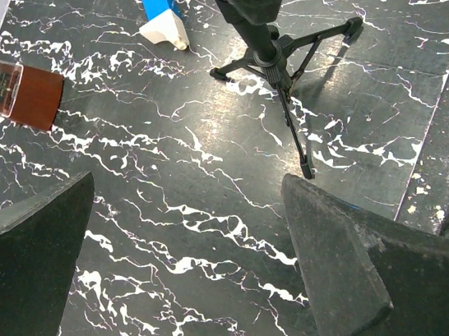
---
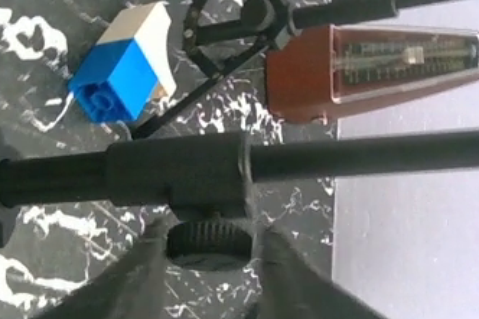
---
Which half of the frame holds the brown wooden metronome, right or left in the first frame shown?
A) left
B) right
A
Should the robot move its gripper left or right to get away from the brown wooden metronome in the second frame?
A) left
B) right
A
